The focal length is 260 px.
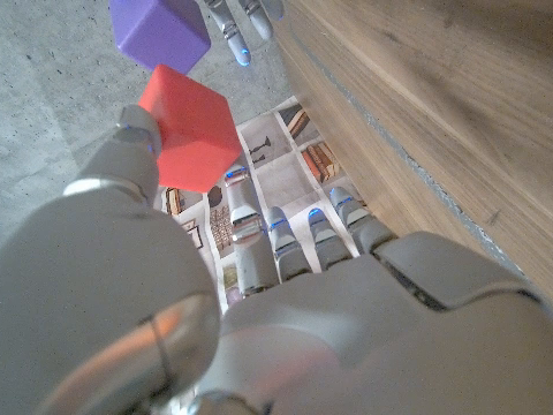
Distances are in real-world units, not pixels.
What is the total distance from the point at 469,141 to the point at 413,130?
0.077 metres

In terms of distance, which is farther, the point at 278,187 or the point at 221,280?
the point at 278,187

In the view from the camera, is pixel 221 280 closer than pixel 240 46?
No

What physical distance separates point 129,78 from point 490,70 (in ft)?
2.839

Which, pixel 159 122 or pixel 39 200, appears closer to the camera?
pixel 159 122

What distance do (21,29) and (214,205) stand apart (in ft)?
1.888

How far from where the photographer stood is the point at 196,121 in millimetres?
124

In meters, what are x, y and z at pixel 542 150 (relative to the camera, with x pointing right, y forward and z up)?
(0.159, 0.145, 0.031)

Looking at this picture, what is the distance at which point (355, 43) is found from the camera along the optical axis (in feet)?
1.025

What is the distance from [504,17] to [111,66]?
871 millimetres

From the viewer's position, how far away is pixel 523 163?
0.522 ft

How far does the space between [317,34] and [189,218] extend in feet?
1.835

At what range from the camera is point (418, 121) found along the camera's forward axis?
253 millimetres

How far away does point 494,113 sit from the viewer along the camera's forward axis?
0.165 metres

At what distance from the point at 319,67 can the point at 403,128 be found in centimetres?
26.5

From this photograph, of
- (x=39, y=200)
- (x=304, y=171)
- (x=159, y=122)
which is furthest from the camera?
(x=39, y=200)

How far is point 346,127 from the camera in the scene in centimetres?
48.4

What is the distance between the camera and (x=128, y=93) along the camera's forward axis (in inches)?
31.37

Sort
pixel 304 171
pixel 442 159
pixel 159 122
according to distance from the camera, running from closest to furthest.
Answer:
pixel 159 122, pixel 442 159, pixel 304 171

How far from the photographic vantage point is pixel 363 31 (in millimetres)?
284

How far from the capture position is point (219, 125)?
134 mm

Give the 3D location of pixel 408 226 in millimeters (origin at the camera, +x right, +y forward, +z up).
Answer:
(206, 389, -28)

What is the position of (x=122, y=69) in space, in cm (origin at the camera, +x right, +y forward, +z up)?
(-42.4, 75.3, 35.1)
